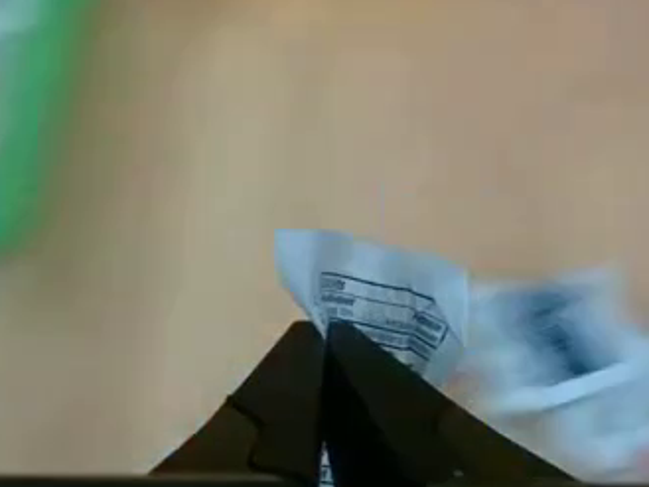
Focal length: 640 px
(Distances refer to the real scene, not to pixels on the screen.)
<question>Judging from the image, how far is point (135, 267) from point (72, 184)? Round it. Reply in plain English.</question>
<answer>The actual distance between point (135, 267) and point (72, 184) is close to 4 cm.</answer>
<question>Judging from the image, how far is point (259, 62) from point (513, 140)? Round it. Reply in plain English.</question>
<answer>The actual distance between point (259, 62) and point (513, 140) is close to 10 cm.</answer>
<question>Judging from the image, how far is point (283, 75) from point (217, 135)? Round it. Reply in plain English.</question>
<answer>The actual distance between point (283, 75) and point (217, 135) is close to 3 cm.</answer>
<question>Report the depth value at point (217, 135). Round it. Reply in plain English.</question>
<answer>From where the picture was taken, point (217, 135) is about 23 cm away.</answer>
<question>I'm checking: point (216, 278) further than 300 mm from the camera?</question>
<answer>no</answer>
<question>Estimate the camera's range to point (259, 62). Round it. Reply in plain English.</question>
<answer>Point (259, 62) is at a depth of 24 cm.</answer>
